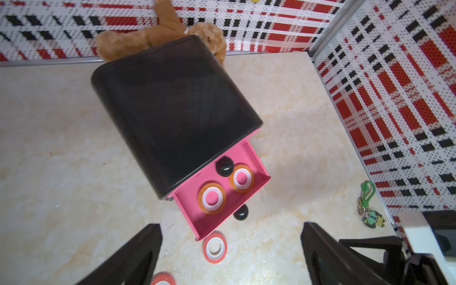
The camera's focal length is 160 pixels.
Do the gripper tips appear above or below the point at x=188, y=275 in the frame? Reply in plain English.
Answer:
In the frame, the gripper tips are above the point at x=188, y=275.
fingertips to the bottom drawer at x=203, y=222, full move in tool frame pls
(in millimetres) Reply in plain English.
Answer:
The TCP reaches the bottom drawer at x=203, y=222 after a tool-frame translation of 45 millimetres to the left, 161 millimetres down and 130 millimetres forward.
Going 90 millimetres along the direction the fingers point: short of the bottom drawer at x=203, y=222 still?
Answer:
Yes
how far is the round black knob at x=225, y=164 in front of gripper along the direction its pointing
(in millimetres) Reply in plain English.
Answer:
The remaining forward travel before the fingers are even with the round black knob at x=225, y=164 is 139 millimetres.
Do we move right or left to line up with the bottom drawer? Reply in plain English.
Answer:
To line up with the bottom drawer, the gripper must shift left.
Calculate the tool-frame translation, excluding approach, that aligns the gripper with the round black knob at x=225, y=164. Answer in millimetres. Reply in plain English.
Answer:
The alignment correction needed for the round black knob at x=225, y=164 in the gripper's frame is 5 millimetres to the left and 52 millimetres down.
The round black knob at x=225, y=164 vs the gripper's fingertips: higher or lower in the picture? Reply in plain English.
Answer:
The round black knob at x=225, y=164 is higher in the picture.
